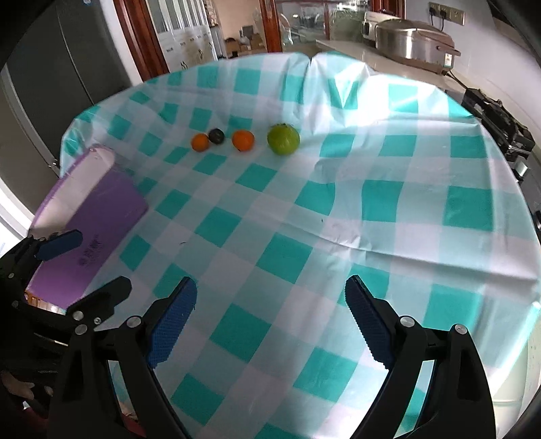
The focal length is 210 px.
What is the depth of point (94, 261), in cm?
27.3
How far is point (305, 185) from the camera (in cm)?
33.5
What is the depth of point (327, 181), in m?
0.324
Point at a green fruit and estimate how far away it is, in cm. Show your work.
Pixel: (283, 138)
Opposite edges: (266, 139), (300, 139)
Size in the image = 300 − 266 = 34 px
Physical size ≈ 6.1 cm
Depth = focal length × physical size ÷ size in the image = 210 × 6.1 ÷ 34 = 37.7 cm
